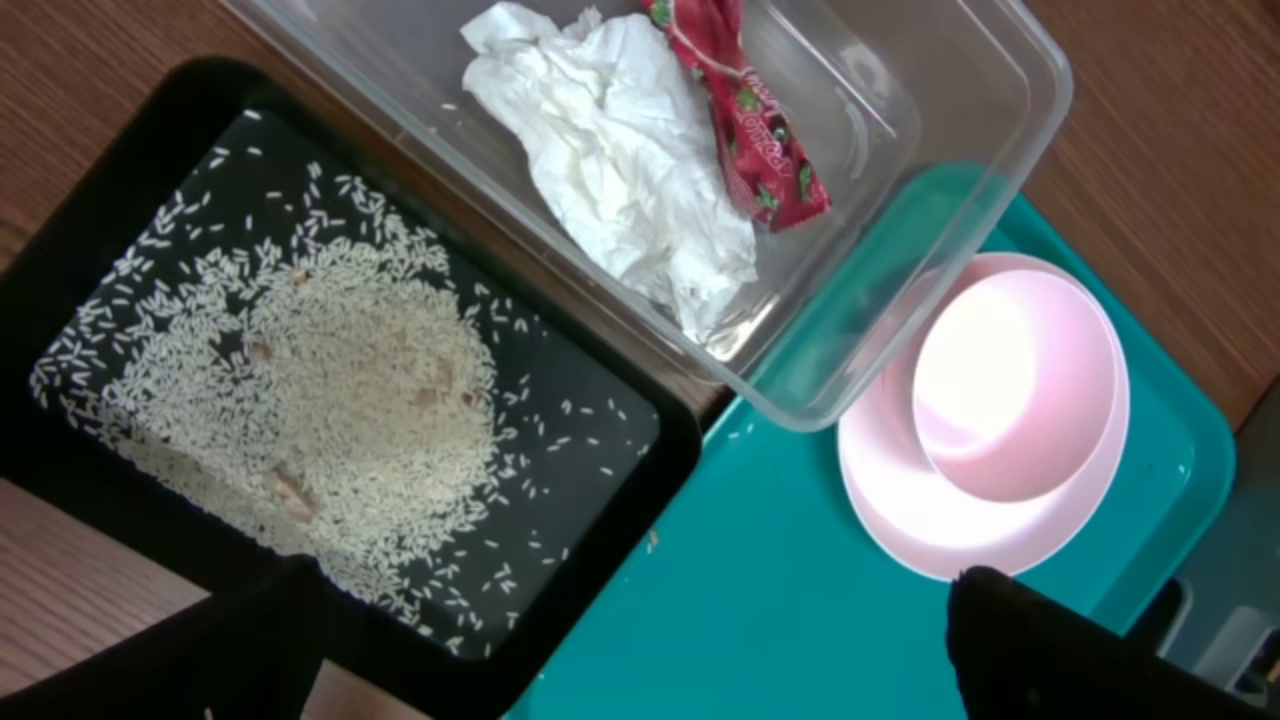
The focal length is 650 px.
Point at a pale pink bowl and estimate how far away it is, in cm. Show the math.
Location: (1015, 363)
Edges: (1014, 271), (1014, 501)
Span in pixels = 501 - 271 = 230 px
True span ≈ 12.4 cm
Depth = focal length · true span / span in pixels = 650 · 12.4 / 230 = 35.0 cm
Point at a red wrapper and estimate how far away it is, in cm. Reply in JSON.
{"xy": [781, 197], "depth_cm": 28.8}
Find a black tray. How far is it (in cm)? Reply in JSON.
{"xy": [55, 461], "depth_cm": 28.5}
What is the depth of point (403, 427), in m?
0.315
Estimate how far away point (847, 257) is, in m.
0.341
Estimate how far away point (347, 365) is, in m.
0.306
